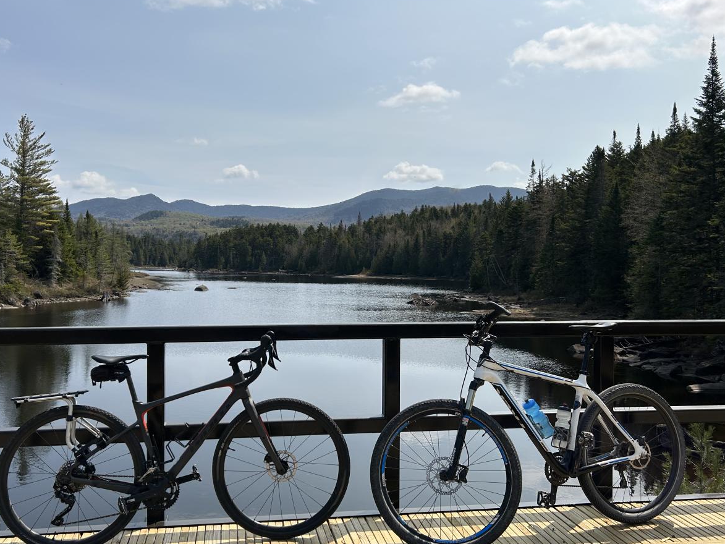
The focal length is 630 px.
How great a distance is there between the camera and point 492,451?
3.06m

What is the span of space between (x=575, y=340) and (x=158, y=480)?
89.2 ft

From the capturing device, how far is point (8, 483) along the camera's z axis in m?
2.79

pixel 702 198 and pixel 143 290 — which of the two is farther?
pixel 143 290

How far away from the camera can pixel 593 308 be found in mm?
41415

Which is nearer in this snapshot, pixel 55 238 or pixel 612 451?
pixel 612 451

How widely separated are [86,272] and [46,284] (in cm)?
553

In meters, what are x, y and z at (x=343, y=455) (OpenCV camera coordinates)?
(-0.09, 0.83, 2.87)

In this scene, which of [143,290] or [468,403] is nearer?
[468,403]

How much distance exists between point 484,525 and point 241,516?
1.13 metres

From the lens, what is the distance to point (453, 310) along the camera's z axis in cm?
4471

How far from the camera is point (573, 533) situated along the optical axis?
2.99 metres

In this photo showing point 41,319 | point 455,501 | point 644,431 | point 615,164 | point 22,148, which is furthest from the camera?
point 22,148

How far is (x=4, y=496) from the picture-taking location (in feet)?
8.88

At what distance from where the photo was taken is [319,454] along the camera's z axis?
3806mm

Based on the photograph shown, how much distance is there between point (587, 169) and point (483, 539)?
5192cm

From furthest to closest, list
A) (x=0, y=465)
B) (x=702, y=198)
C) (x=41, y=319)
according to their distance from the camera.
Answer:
(x=41, y=319)
(x=702, y=198)
(x=0, y=465)

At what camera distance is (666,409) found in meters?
3.31

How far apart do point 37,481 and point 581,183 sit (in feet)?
172

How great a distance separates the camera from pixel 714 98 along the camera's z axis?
2735 centimetres

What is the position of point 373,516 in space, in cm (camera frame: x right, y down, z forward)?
(5, 120, 312)

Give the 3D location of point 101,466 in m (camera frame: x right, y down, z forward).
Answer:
(-1.22, 0.91, 2.90)

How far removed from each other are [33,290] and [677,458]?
196 feet
